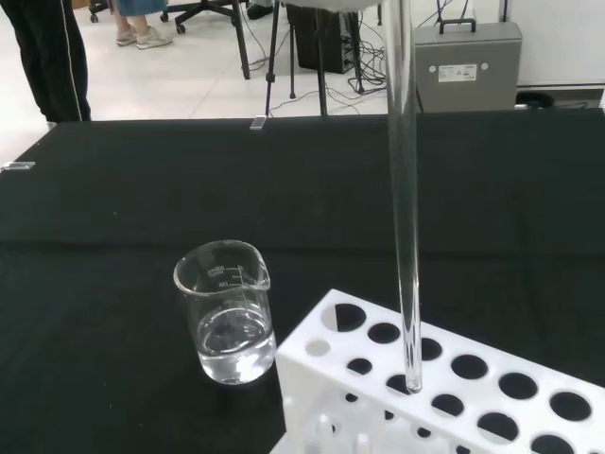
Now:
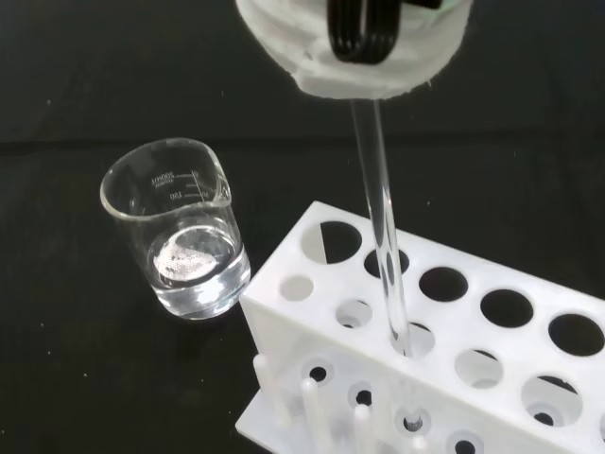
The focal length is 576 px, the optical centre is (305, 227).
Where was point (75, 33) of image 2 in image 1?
[137, 159]
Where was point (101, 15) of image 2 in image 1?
[159, 147]
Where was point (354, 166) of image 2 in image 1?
[361, 273]
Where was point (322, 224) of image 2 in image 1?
[337, 305]
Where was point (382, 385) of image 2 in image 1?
[379, 427]
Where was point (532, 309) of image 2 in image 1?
[487, 368]
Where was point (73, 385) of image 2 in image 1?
[129, 431]
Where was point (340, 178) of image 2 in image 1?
[350, 281]
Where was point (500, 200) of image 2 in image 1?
[478, 304]
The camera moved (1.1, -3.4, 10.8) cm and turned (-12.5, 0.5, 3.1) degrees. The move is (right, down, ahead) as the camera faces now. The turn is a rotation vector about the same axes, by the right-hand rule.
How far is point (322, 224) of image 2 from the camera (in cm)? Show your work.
Match in image 1: (337, 305)
Lens distortion: small
With the camera's turn undone = (337, 305) rotated by (12.5, -0.5, -3.1) degrees = (333, 177)
Shift in y = 177 - 224 = -47 px
Pixels from centre = 177 - 227 = -50 px
Depth = (focal length * move down - pixels from centre * move ahead) / shift = (576 * (-3.4) - (-50) * 10.8) / (-47) = (-1958.4 - (-540)) / (-47) = -1418.4 / (-47) = 30.2 cm
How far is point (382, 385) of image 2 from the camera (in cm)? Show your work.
Match in image 1: (379, 427)
Lens distortion: small
With the camera's turn undone = (379, 427) rotated by (12.5, -0.5, -3.1) degrees = (377, 290)
Shift in y = 290 - 385 = -95 px
Pixels from centre = 290 - 227 = 63 px
Depth = (focal length * move down - pixels from centre * move ahead) / shift = (576 * (-3.4) - 63 * 10.8) / (-95) = (-1958.4 - 680.4) / (-95) = -2638.8 / (-95) = 27.8 cm
